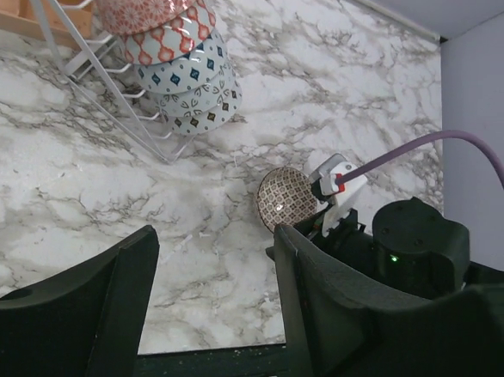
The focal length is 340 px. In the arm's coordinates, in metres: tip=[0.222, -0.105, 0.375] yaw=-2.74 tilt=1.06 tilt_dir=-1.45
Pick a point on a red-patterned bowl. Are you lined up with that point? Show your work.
Red-patterned bowl: pixel (132, 4)
Going straight down, the gripper lands at: (112, 231)
Error right in the image ≈ -0.016 m (measured parallel to the ground, though from here the point appears right of the landing spot)
Error up in the image ≈ 0.206 m
Image right, in the arm's axes = (cos(yaw), sin(yaw)) = (cos(-2.74), sin(-2.74)) = (-0.920, -0.391)
Image up, in the arm's axes = (-sin(yaw), cos(yaw)) = (0.391, -0.920)
Move = error right × image right + error up × image up = -0.016 × (-0.920, -0.391) + 0.206 × (0.391, -0.920) = (0.095, -0.183) m
Target = tip + move = (0.222, -0.105) + (0.095, -0.183) = (0.317, -0.288) m
Distance to move = √(0.095² + (-0.183)²) = 0.206 m
Lined up (within 0.02 m)? 0.206 ≥ 0.02, so no
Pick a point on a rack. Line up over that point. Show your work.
Rack: pixel (95, 60)
Going straight down, the gripper lands at: (112, 231)
Error right in the image ≈ -0.039 m
Error up in the image ≈ 0.184 m
Image right, in the arm's axes = (cos(yaw), sin(yaw)) = (cos(-2.74), sin(-2.74)) = (-0.920, -0.391)
Image up, in the arm's axes = (-sin(yaw), cos(yaw)) = (0.391, -0.920)
Move = error right × image right + error up × image up = -0.039 × (-0.920, -0.391) + 0.184 × (0.391, -0.920) = (0.108, -0.154) m
Target = tip + move = (0.222, -0.105) + (0.108, -0.154) = (0.330, -0.259) m
Distance to move = √(0.108² + (-0.154)²) = 0.188 m
Lined up to begin with (within 0.02 m)? 0.188 ≥ 0.02, so no
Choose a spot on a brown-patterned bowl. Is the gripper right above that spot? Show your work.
Brown-patterned bowl: pixel (285, 199)
Going straight down, the gripper lands at: (112, 231)
Error right in the image ≈ 0.259 m
Error up in the image ≈ 0.049 m
Image right, in the arm's axes = (cos(yaw), sin(yaw)) = (cos(-2.74), sin(-2.74)) = (-0.920, -0.391)
Image up, in the arm's axes = (-sin(yaw), cos(yaw)) = (0.391, -0.920)
Move = error right × image right + error up × image up = 0.259 × (-0.920, -0.391) + 0.049 × (0.391, -0.920) = (-0.219, -0.146) m
Target = tip + move = (0.222, -0.105) + (-0.219, -0.146) = (0.003, -0.251) m
Distance to move = √((-0.219)² + (-0.146)²) = 0.263 m
Lined up (within 0.02 m)? 0.263 ≥ 0.02, so no
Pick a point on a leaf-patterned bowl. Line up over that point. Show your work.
Leaf-patterned bowl: pixel (189, 103)
Going straight down, the gripper lands at: (112, 231)
Error right in the image ≈ 0.064 m
Error up in the image ≈ 0.149 m
Image right, in the arm's axes = (cos(yaw), sin(yaw)) = (cos(-2.74), sin(-2.74)) = (-0.920, -0.391)
Image up, in the arm's axes = (-sin(yaw), cos(yaw)) = (0.391, -0.920)
Move = error right × image right + error up × image up = 0.064 × (-0.920, -0.391) + 0.149 × (0.391, -0.920) = (-0.001, -0.162) m
Target = tip + move = (0.222, -0.105) + (-0.001, -0.162) = (0.221, -0.267) m
Distance to move = √((-0.001)² + (-0.162)²) = 0.162 m
Lined up to begin with (within 0.02 m)? 0.162 ≥ 0.02, so no
